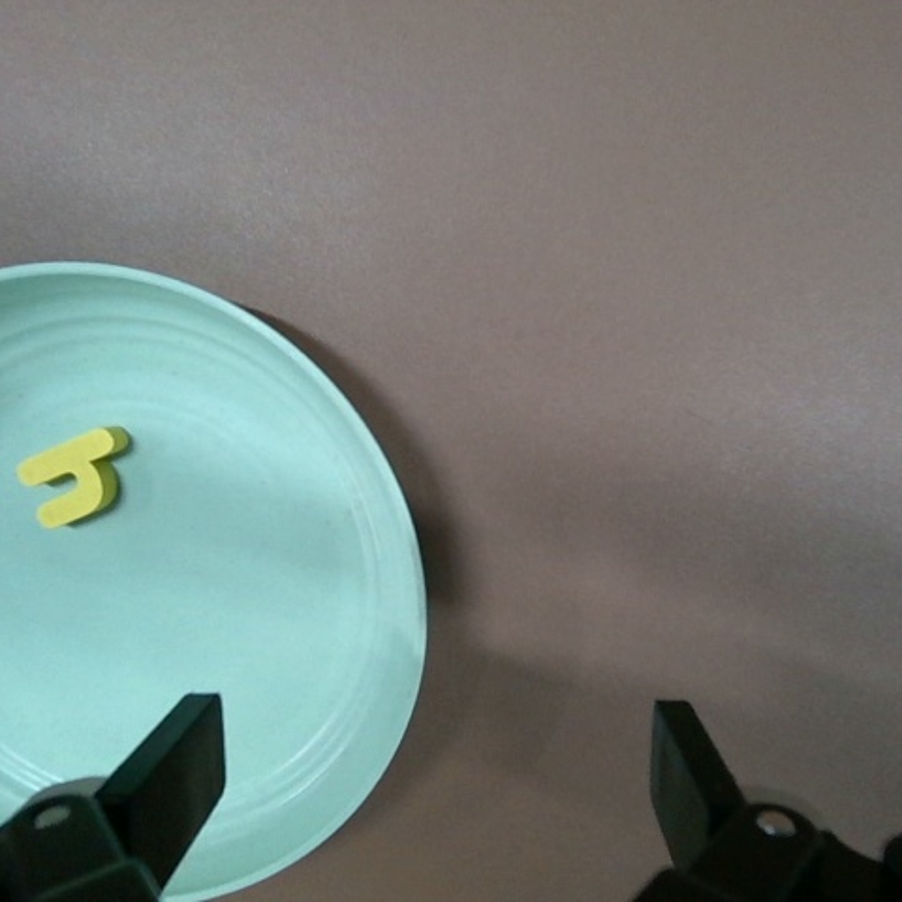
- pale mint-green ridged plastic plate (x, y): (329,562)
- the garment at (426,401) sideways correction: no garment in view
